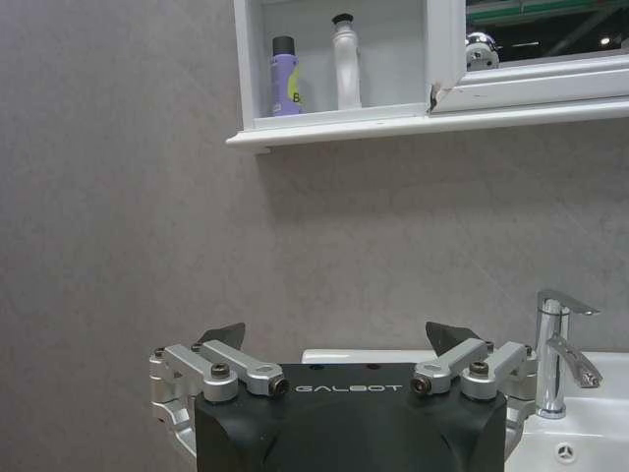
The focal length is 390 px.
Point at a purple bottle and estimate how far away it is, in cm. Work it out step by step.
Location: (285, 64)
Edge pixels: (285, 36), (287, 114)
Size in pixels = sqrt((287 - 285)^2 + (114 - 36)^2) = 78 px
Actual size ≈ 11.7 cm
Depth = focal length * actual size / size in pixels = 390 * 11.7 / 78 = 58.5 cm
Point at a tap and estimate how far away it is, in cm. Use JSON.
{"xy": [555, 353], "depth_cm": 55.0}
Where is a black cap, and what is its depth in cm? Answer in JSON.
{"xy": [282, 43], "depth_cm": 58.6}
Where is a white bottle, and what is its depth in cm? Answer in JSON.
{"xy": [344, 38], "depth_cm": 58.4}
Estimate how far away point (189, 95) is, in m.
0.709
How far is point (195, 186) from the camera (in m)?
0.724
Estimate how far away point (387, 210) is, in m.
0.659
